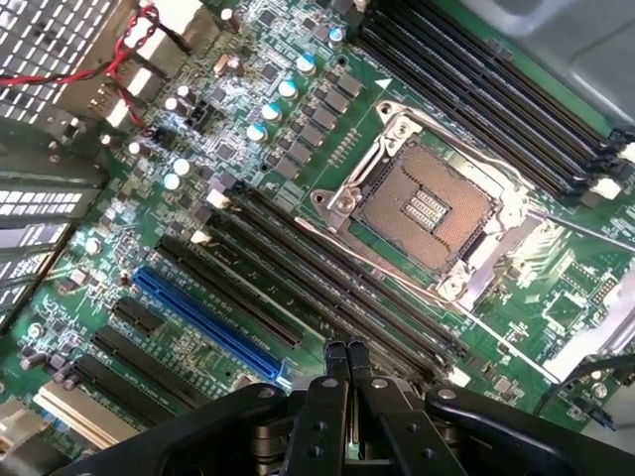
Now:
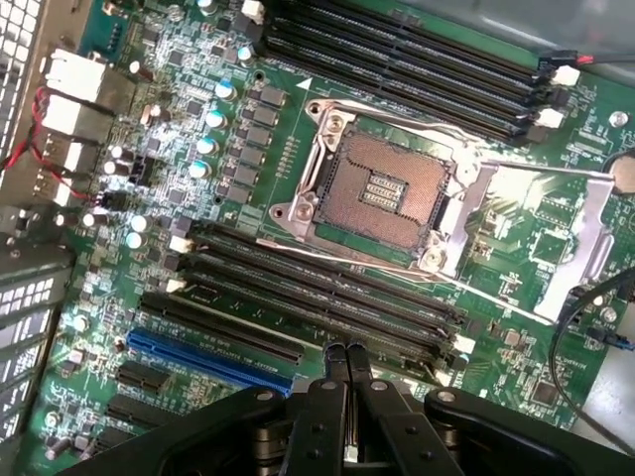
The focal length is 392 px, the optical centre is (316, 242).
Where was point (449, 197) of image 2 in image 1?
[487, 234]
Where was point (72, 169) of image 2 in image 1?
[135, 93]
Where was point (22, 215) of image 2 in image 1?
[73, 123]
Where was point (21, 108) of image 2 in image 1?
[108, 19]
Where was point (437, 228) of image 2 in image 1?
[465, 259]
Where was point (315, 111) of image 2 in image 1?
[384, 111]
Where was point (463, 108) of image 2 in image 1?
[526, 153]
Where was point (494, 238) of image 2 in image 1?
[515, 285]
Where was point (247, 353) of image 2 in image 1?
[246, 324]
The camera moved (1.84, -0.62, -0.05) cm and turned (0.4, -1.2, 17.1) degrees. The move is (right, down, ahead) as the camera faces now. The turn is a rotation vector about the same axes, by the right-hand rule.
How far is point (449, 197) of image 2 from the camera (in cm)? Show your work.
Match in image 1: (487, 234)
Lens distortion: small
Corrected for the turn = (487, 234) rotated by (-0.4, 1.2, -17.1) degrees = (487, 185)
Parallax in x = 487 - 449 = 38 px
Pixels from centre = 487 - 316 = 171 px
Depth = (focal length * move right - pixels from centre * move ahead) / parallax = (392 * 1.84 - 171 * (-0.05)) / 38 = (721.28 - (-8.55)) / 38 = 729.83 / 38 = 19.2 cm
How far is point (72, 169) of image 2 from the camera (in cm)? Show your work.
Match in image 1: (135, 93)
Lens distortion: small
Corrected for the turn = (135, 93) rotated by (-0.4, 1.2, -17.1) degrees = (110, 155)
Parallax in x = 110 - 72 = 38 px
Pixels from centre = 110 - 316 = -206 px
Depth = (focal length * move right - pixels from centre * move ahead) / parallax = (392 * 1.84 - (-206) * (-0.05)) / 38 = (721.28 - 10.3) / 38 = 710.98 / 38 = 18.7 cm
